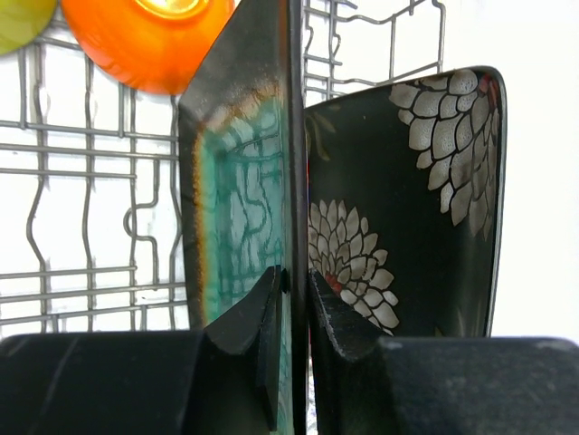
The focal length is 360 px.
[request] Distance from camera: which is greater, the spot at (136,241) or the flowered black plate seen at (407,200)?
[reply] spot at (136,241)
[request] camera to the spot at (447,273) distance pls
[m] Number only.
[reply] 0.183
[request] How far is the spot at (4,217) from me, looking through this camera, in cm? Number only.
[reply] 23.3
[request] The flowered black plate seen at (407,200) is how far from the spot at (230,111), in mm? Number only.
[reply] 111
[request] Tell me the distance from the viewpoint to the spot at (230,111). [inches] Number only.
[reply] 7.0
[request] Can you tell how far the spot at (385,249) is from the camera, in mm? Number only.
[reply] 226
